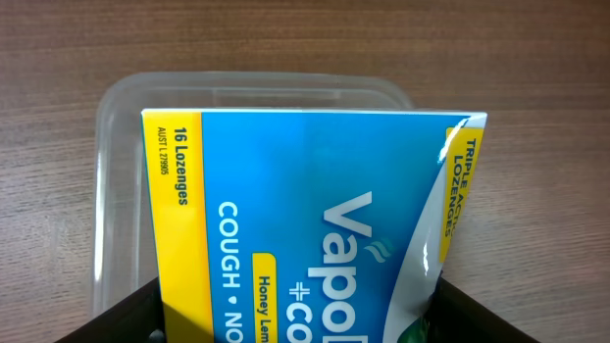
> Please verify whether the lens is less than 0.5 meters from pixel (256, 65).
yes
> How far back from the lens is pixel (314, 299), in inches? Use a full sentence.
From the lens, pixel (314, 299) is about 3.0 inches away.
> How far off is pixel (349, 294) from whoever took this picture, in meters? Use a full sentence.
The camera sees pixel (349, 294) at a depth of 0.075 meters.
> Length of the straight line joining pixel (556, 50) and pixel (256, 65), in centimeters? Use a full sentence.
The real-world distance between pixel (556, 50) and pixel (256, 65) is approximately 28.6 centimeters.
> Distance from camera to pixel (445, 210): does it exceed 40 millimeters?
yes
